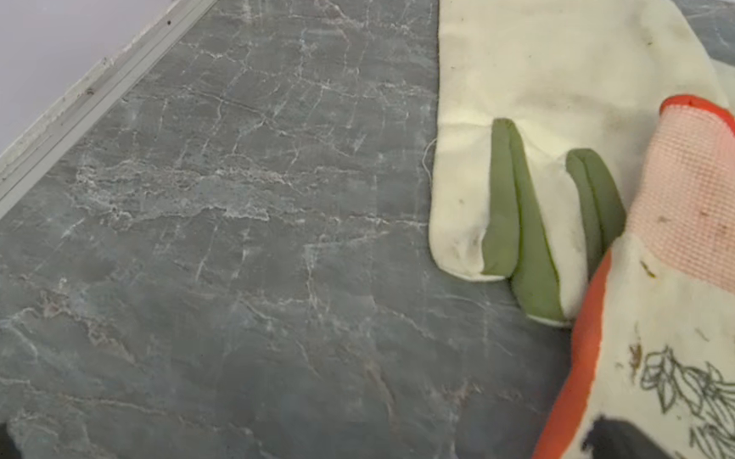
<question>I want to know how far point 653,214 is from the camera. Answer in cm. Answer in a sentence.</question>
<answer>From the lens, point 653,214 is about 22.5 centimetres away.</answer>
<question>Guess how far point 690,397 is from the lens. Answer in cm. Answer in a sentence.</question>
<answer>From the lens, point 690,397 is about 19.9 centimetres away.</answer>
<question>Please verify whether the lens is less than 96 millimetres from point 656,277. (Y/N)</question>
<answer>N</answer>
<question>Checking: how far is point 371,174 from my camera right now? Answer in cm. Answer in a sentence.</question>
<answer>The distance from the camera to point 371,174 is 27.4 centimetres.</answer>
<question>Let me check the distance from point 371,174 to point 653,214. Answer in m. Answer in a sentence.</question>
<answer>The vector from point 371,174 to point 653,214 has a length of 0.113 metres.</answer>
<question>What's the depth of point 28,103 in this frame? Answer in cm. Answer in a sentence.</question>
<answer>Seen from the camera, point 28,103 lies at a depth of 29.1 centimetres.</answer>
